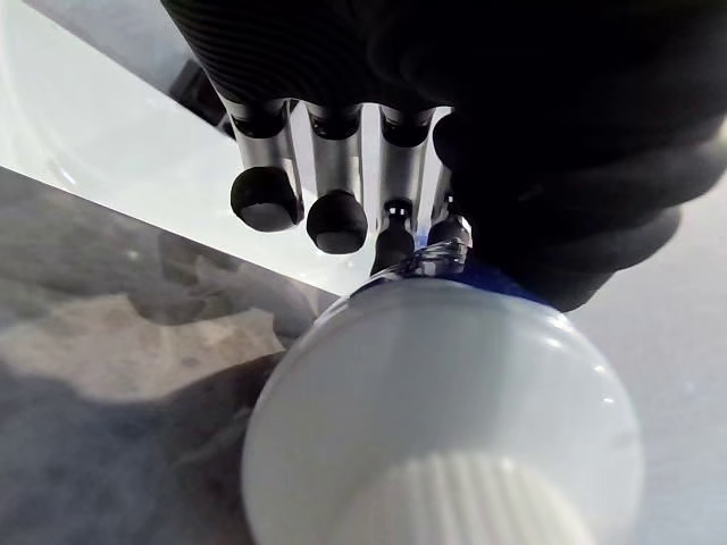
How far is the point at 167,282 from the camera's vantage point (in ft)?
0.34

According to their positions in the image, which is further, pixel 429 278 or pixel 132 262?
pixel 132 262

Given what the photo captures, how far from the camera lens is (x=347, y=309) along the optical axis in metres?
0.06

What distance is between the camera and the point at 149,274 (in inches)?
3.91

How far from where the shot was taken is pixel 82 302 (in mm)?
78

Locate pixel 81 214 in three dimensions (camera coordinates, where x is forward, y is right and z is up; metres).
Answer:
(0.091, -0.079, 0.019)

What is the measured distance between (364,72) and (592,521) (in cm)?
9.0

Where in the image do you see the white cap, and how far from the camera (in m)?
[444,419], 0.049 m

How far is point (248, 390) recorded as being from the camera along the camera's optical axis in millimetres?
87

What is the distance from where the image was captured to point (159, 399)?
0.07 m

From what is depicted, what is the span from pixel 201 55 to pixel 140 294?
6.3 cm

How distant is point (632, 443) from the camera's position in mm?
62

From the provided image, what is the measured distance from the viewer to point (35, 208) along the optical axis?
0.274ft

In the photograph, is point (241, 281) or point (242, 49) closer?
point (242, 49)

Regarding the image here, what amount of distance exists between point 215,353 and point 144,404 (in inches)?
0.97

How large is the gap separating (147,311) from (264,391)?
58 millimetres

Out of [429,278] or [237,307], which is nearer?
[429,278]

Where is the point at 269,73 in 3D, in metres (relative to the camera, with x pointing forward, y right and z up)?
(0.069, -0.021, 0.042)
